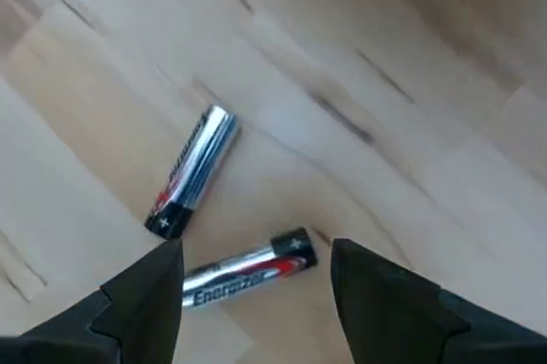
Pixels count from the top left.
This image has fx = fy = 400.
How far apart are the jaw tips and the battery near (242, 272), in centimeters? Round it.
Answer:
3 cm.
